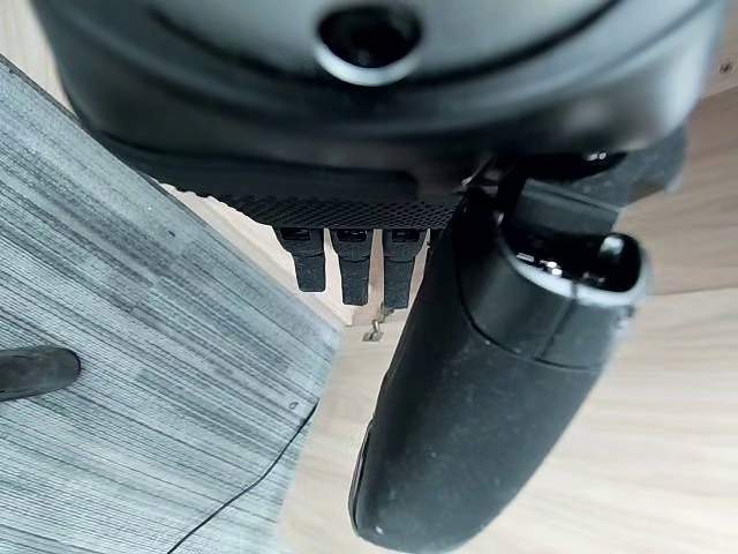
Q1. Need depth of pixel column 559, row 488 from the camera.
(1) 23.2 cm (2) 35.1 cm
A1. 2

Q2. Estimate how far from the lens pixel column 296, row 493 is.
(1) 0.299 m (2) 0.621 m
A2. 2

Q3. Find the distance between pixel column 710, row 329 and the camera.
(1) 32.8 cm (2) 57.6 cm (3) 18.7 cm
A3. 1

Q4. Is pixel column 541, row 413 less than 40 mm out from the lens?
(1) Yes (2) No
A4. 2

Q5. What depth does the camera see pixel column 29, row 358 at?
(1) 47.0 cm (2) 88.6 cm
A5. 1

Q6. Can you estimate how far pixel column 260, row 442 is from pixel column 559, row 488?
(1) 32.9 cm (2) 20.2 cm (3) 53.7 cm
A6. 3

